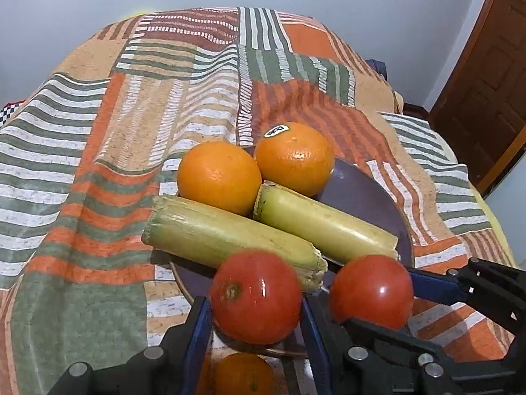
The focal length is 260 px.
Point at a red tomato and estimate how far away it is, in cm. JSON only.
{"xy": [255, 293], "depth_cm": 11.7}
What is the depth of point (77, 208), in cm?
17.3
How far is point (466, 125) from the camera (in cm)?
137.3
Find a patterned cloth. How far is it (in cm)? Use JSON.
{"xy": [44, 278], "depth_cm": 13.6}
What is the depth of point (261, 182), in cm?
19.2
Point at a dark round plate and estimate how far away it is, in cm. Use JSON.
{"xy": [350, 191], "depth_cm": 23.2}
